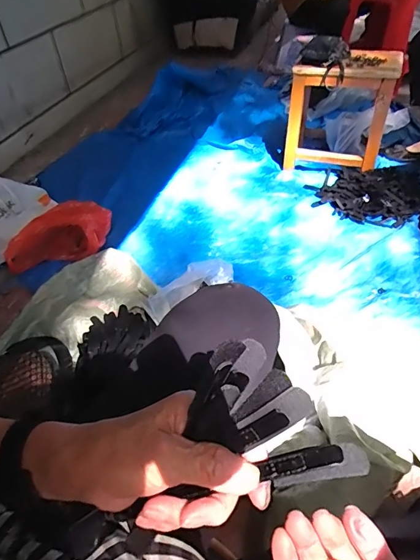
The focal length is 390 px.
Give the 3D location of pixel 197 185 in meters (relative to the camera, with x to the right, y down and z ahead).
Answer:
(-0.048, -0.356, 1.430)

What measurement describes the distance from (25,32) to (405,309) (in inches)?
69.68

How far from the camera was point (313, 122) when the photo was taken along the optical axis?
1732 millimetres

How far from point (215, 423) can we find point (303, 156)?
4.338 ft

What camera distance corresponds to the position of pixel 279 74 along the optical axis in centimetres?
217.7

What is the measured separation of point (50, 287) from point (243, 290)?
2.440 ft

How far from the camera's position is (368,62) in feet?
3.950

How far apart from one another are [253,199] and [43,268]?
75.7cm

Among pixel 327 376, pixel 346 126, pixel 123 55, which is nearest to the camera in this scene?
pixel 327 376

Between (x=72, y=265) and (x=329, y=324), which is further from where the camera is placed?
(x=72, y=265)

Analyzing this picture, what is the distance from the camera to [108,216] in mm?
1217

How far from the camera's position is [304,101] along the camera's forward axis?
1.311 metres

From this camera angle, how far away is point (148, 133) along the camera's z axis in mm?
1738

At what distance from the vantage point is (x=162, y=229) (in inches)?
50.38

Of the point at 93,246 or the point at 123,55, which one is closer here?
the point at 93,246

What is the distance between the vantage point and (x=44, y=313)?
102.4 centimetres

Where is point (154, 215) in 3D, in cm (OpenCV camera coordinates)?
(-19.5, -22.6, 132.3)

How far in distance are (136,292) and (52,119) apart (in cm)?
118.4

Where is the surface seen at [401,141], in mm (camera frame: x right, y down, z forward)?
(780, -567, 1611)

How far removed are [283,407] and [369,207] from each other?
45.97 inches

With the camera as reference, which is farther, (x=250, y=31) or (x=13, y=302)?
(x=250, y=31)

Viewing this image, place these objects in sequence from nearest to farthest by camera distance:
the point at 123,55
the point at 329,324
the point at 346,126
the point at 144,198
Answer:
the point at 329,324 < the point at 346,126 < the point at 144,198 < the point at 123,55

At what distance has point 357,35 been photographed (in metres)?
2.016
